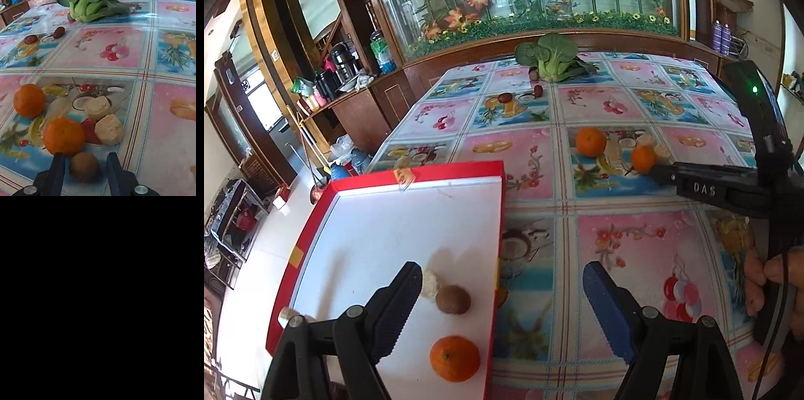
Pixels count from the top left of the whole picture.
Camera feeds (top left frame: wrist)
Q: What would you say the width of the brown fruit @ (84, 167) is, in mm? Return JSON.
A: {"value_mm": 22}
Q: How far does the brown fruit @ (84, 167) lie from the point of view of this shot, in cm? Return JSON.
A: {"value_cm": 11.5}
